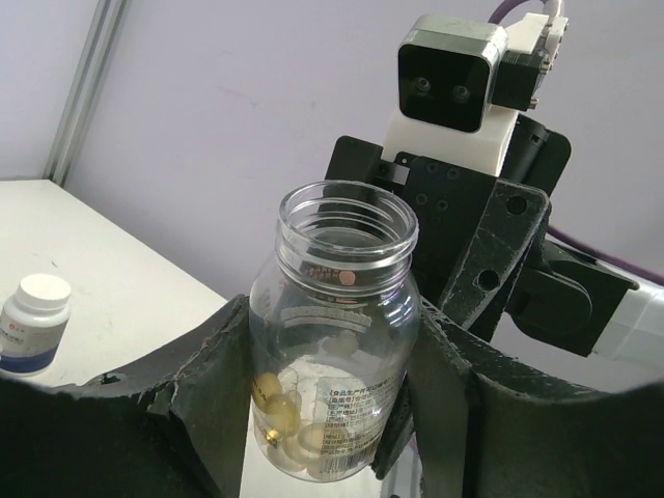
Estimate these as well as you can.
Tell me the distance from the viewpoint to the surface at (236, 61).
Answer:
approx. 0.629 m
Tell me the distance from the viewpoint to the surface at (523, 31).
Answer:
approx. 0.175 m
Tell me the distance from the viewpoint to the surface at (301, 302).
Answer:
approx. 0.100 m
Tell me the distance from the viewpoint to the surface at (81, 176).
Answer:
approx. 0.736 m
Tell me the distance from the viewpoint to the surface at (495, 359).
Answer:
approx. 0.085 m
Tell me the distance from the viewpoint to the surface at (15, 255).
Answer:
approx. 0.496 m
